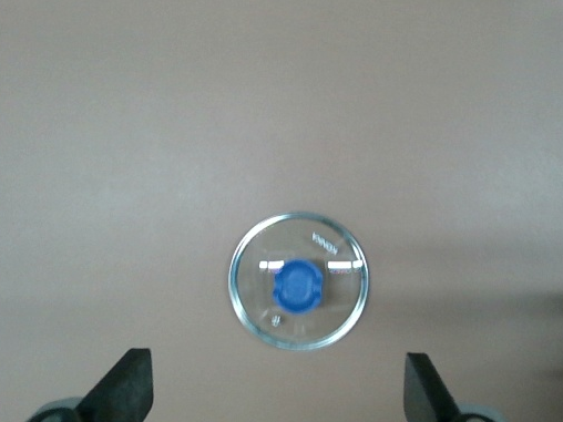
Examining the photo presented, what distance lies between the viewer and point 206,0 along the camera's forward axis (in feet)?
1.808

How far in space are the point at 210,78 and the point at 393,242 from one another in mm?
310

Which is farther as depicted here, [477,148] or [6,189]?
[6,189]

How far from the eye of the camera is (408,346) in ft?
1.727

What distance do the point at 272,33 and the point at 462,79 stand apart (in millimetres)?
246

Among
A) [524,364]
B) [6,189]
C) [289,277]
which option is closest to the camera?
[289,277]

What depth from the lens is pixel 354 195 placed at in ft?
1.751

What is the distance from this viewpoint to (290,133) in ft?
1.774

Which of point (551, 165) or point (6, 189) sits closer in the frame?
point (551, 165)

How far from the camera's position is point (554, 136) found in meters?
0.516

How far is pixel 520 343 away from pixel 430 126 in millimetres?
294

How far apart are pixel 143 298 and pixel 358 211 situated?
0.961ft

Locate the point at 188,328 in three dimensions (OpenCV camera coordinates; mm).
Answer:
(-116, 148, 547)

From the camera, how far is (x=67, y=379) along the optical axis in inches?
22.00

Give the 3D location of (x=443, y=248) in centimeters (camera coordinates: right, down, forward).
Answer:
(20.3, 4.7, 52.4)

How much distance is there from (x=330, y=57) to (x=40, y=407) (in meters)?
0.580

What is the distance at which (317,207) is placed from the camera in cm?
53.7

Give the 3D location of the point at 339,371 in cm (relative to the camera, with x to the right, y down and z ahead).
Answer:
(7.3, 20.2, 53.2)

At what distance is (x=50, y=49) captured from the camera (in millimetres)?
565

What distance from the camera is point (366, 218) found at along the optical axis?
1.746 ft

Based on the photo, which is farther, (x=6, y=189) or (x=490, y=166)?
(x=6, y=189)

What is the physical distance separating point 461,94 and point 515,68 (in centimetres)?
7.6

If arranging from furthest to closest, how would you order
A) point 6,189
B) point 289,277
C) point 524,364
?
point 6,189 > point 524,364 > point 289,277
